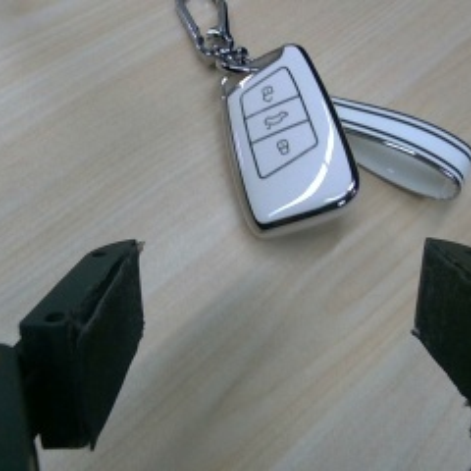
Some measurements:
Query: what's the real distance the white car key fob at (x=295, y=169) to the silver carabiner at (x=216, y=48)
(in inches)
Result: 2.8 inches
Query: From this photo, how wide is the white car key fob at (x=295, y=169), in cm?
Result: 3.7 centimeters
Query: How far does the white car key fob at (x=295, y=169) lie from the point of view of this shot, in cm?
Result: 14.2 centimeters
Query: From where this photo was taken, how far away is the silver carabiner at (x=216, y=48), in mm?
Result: 175 millimeters
